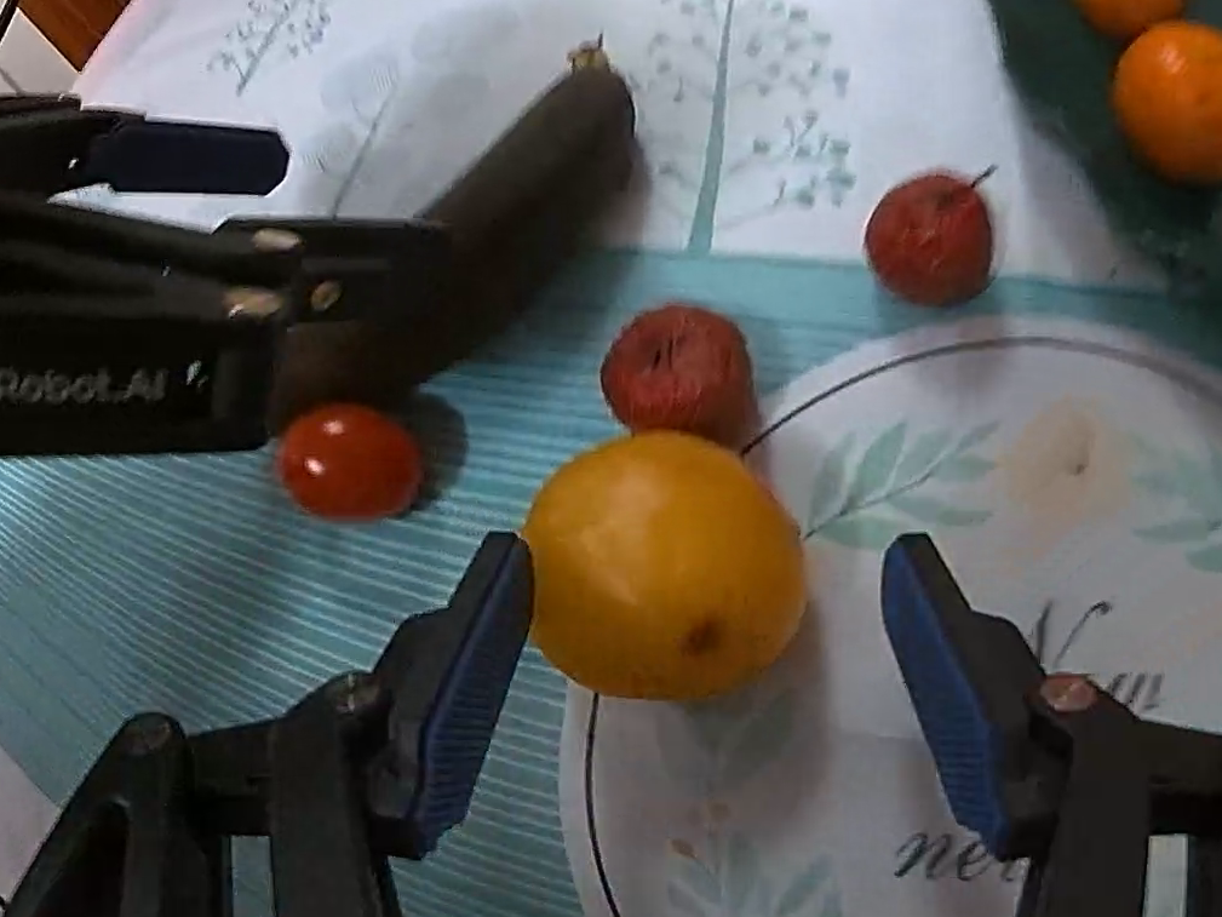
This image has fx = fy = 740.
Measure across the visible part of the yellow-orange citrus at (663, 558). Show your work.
Actual size ~ 4.8 cm
Endpoints: (649, 429), (680, 702)
Apparent size = sqrt((680 - 649)**2 + (702 - 429)**2) = 275 px
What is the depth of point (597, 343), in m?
0.18
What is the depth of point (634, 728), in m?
0.14
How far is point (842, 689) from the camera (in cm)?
14.1
